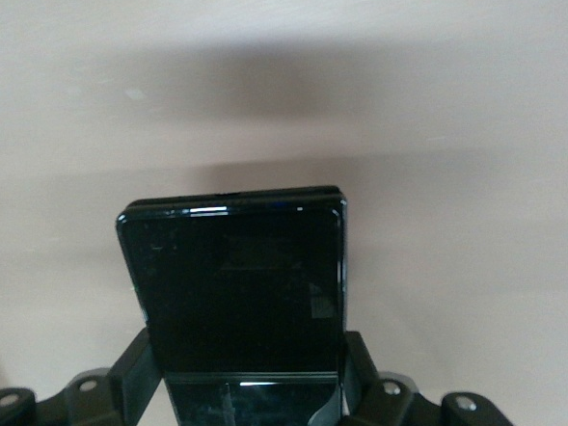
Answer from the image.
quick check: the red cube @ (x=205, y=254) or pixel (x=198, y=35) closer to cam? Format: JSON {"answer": null}
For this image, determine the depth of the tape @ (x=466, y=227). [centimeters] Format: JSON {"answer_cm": null}
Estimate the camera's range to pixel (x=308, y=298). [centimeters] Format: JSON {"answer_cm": 12.5}
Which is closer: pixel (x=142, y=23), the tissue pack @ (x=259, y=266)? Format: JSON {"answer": null}
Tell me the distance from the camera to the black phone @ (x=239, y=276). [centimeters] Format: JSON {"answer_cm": 12.2}
